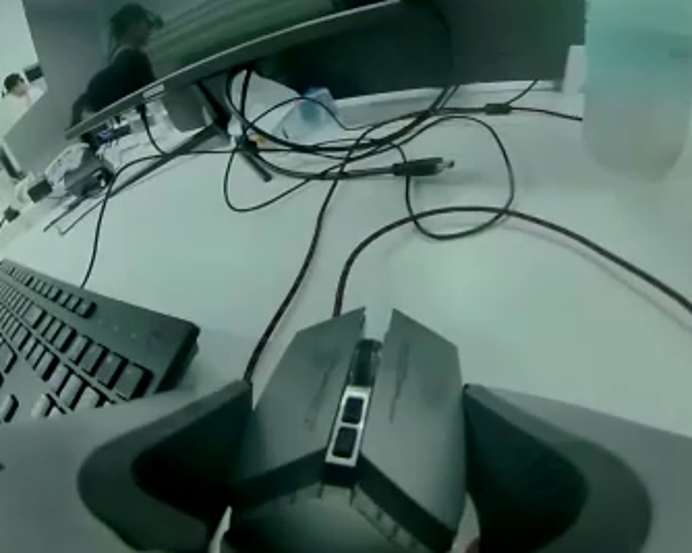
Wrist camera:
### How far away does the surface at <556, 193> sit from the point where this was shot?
The camera is 17.4 centimeters from the surface at <556, 193>.

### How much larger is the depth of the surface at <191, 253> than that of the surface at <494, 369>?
12.3 centimeters more distance.

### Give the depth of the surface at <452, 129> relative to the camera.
Around 26.6 centimeters.

